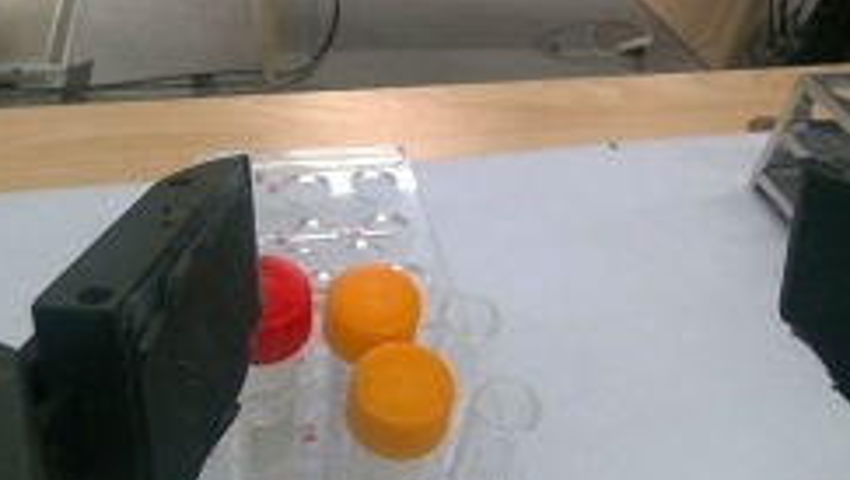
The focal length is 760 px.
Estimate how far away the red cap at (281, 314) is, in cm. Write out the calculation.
Physical size ~ 2.0 cm
Endpoints: (281, 261), (281, 359)
Size in pixels = 359 - 261 = 98 px
Depth = focal length * physical size / size in pixels = 760 * 2.0 / 98 = 15.5 cm
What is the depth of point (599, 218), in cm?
38.7
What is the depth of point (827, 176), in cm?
9.5
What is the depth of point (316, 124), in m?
0.450
